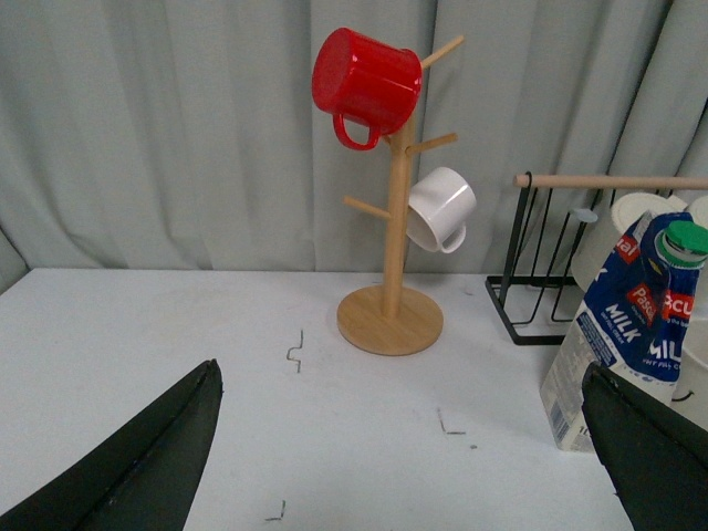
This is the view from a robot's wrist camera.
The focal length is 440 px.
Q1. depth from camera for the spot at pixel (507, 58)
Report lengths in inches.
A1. The spot at pixel (507, 58) sits about 17.4 inches away.

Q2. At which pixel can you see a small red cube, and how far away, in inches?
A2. No small red cube in view, so I can't say.

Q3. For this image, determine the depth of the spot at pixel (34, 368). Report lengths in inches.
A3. It's roughly 17.9 inches from the lens.

